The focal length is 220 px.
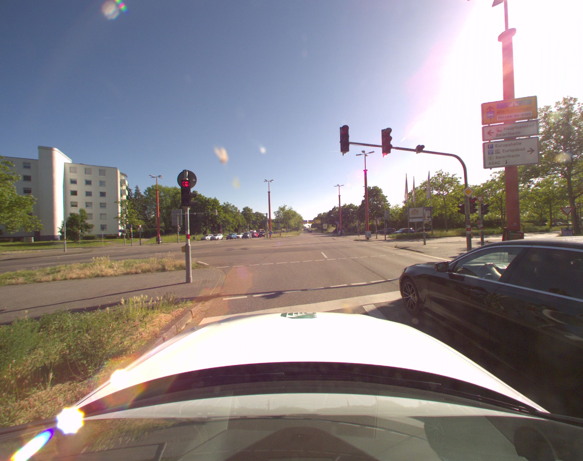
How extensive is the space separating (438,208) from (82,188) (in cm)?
7833

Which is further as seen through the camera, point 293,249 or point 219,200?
point 219,200

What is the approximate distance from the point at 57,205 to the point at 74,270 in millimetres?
60021

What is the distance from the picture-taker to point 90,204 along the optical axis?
5439cm

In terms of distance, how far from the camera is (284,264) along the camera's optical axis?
1019 centimetres

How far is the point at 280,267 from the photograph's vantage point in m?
9.51

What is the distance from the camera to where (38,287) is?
6.86 meters

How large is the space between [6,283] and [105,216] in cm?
6188

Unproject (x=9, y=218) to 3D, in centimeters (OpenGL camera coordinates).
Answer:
(-4293, 154, -3275)

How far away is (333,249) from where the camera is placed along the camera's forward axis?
1728 centimetres

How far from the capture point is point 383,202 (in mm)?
62482

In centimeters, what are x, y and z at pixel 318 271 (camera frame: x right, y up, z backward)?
(90, -161, -842)

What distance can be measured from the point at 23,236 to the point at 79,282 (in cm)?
6716

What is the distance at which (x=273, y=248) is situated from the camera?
19.0 meters

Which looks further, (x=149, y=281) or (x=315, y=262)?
(x=315, y=262)

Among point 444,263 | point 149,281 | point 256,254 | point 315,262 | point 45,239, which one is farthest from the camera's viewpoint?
point 45,239

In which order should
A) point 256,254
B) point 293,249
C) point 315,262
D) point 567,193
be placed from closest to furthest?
1. point 315,262
2. point 256,254
3. point 293,249
4. point 567,193

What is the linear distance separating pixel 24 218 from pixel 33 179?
21047mm

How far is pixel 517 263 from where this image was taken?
7.09 feet

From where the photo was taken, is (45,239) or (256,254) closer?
(256,254)

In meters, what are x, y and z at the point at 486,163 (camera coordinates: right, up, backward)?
(8.50, 2.89, -9.70)

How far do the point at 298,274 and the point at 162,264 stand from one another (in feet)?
21.0

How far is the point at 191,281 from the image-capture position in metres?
6.87
